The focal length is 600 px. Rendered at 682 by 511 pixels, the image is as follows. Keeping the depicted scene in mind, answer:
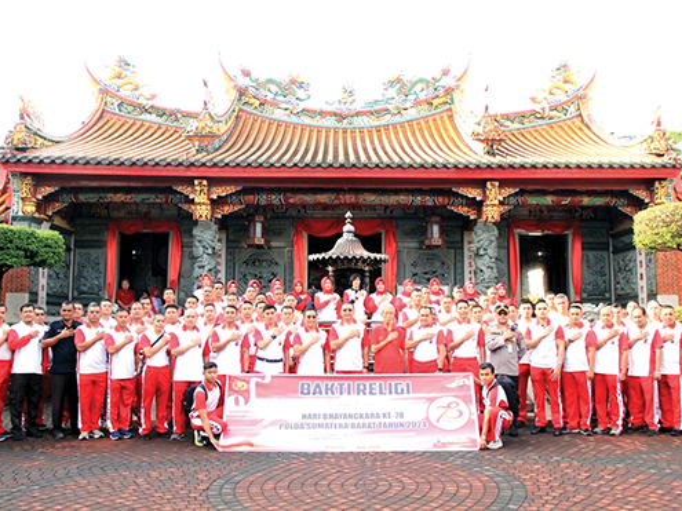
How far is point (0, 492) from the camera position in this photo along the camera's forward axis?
15.3ft

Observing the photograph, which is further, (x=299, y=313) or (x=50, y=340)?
(x=299, y=313)

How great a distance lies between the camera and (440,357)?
6.95 m

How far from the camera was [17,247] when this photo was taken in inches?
347

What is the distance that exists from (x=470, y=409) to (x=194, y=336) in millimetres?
3107

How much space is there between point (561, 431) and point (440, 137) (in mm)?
8526

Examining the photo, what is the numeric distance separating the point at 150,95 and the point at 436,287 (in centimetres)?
887

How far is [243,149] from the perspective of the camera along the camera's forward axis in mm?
12619

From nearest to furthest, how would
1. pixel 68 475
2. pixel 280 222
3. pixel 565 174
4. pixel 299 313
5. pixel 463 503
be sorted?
pixel 463 503 → pixel 68 475 → pixel 299 313 → pixel 565 174 → pixel 280 222

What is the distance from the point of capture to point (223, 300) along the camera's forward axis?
880cm

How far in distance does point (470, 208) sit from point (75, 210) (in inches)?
337

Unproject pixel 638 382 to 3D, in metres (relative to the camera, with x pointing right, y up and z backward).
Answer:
(3.46, -1.47, -6.89)

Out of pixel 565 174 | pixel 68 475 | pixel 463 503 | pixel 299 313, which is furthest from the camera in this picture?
pixel 565 174

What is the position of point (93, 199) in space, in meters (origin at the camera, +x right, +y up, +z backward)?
(-4.98, 1.14, -12.23)

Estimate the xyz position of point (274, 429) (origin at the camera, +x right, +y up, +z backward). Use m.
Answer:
(-0.66, -1.74, -6.04)

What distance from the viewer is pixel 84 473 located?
5.21 meters

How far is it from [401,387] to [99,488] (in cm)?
294

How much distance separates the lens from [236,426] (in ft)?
19.9

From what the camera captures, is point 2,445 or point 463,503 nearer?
point 463,503

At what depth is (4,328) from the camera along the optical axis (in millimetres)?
6850

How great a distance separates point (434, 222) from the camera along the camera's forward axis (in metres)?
13.2

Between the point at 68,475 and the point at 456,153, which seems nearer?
the point at 68,475

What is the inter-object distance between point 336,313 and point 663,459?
4.76 metres
